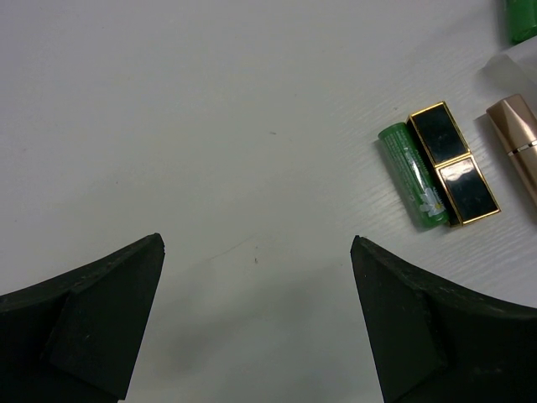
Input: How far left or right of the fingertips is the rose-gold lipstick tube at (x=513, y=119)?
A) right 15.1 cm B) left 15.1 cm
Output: A
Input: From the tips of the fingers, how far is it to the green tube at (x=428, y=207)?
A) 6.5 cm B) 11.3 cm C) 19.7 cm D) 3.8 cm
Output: B
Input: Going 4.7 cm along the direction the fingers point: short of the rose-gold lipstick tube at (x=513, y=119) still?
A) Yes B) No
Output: A
